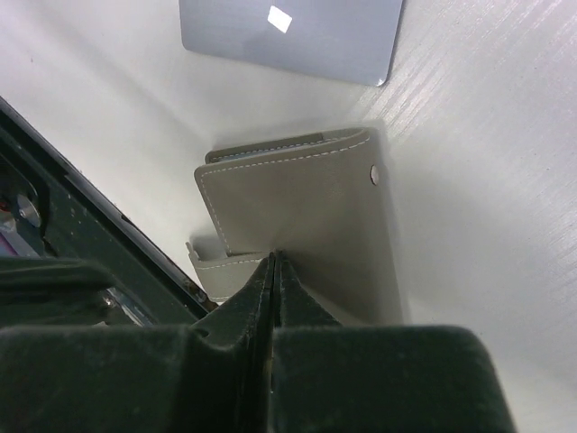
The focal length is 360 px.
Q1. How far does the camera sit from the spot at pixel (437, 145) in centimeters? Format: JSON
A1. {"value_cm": 11.1}

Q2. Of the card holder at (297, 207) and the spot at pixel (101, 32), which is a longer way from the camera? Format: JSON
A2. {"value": "spot at pixel (101, 32)"}

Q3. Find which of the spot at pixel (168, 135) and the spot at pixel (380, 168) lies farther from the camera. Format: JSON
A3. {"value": "spot at pixel (168, 135)"}

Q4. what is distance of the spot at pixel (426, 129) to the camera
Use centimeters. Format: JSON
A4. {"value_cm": 11.1}

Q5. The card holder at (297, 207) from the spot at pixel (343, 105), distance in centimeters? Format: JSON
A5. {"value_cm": 3.9}

